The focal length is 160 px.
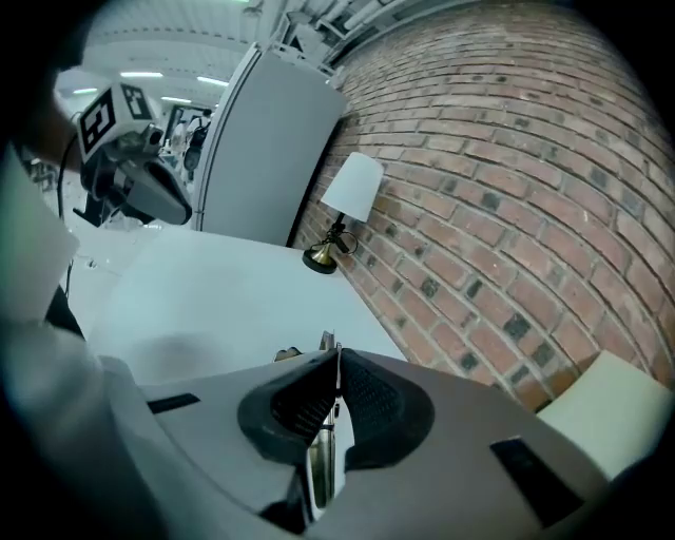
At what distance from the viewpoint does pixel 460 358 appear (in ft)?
0.857

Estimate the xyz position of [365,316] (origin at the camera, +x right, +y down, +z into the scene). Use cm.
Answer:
(7.4, 12.9, 43.4)

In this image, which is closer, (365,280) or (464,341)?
(464,341)

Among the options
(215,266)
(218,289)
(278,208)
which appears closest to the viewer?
(218,289)

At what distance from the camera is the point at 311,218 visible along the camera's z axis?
34.42 inches

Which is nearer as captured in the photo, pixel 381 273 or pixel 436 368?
pixel 436 368

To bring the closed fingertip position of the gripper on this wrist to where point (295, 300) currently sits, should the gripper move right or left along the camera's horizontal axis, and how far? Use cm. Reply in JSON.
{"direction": "left", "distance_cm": 9.8}

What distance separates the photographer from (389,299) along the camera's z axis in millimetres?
428

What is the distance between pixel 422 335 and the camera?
340 millimetres

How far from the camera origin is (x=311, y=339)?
0.301 m

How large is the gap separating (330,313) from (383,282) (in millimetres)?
179

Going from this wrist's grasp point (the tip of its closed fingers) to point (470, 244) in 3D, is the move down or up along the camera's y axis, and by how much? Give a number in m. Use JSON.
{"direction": "up", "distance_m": 0.110}

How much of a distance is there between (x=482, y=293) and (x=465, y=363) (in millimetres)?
148

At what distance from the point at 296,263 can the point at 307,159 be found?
0.593 meters

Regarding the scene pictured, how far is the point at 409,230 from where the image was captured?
40.0 centimetres

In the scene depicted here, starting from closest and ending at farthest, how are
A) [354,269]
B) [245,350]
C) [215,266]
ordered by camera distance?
[245,350] → [215,266] → [354,269]

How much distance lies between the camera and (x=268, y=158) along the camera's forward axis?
0.637 m

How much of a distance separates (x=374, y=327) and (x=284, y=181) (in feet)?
2.619

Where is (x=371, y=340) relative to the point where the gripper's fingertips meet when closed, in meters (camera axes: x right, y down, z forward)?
(0.087, 0.116, 0.260)

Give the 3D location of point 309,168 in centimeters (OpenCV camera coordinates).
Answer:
(-15.7, -54.9, 75.4)

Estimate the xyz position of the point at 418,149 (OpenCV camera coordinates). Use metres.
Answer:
(0.238, -0.368, 0.380)

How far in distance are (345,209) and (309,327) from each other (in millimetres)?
321

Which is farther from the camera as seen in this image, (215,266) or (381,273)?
(381,273)

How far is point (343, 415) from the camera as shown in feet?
0.642

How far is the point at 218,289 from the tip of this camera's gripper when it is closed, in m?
0.311

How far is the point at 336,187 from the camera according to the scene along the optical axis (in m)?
0.426

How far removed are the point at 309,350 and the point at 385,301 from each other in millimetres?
256
